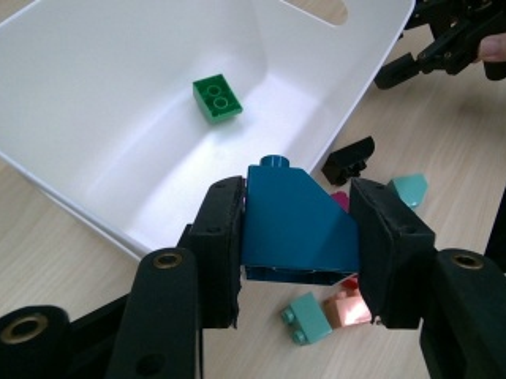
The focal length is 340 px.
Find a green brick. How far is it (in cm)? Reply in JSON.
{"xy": [217, 98], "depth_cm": 32.8}
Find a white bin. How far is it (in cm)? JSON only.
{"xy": [52, 111], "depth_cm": 23.5}
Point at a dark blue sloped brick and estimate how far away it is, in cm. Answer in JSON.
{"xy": [293, 221], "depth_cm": 9.8}
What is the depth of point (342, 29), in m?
0.30
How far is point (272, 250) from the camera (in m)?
0.09
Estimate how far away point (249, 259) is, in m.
0.09
